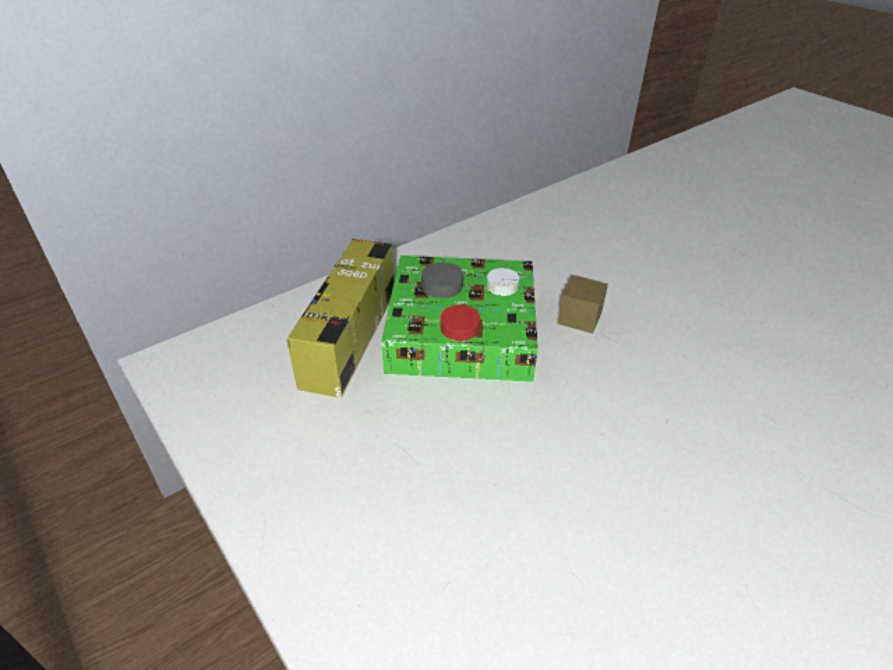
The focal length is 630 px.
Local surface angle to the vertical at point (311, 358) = 0 deg
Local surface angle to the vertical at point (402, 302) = 90 deg
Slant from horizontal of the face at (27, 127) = 90 deg
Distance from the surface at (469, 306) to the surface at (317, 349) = 0.156 m
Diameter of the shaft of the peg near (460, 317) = 0.037 m
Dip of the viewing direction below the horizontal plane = 41 deg
